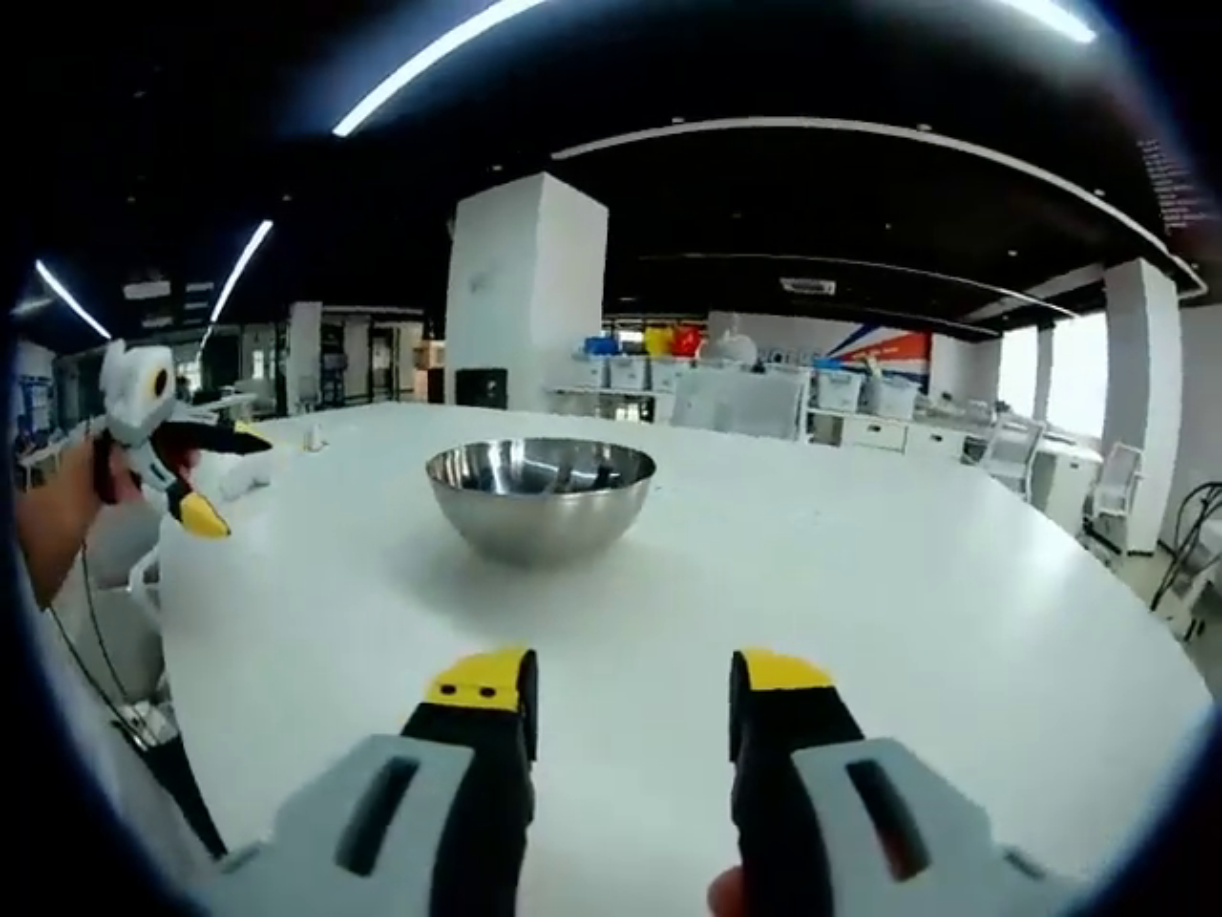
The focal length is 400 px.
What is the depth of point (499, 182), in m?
2.845
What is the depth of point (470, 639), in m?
0.234
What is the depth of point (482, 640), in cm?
23.5
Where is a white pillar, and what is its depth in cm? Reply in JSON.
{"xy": [527, 258], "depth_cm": 269.6}
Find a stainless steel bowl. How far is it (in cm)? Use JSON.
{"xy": [527, 501], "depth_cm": 26.6}
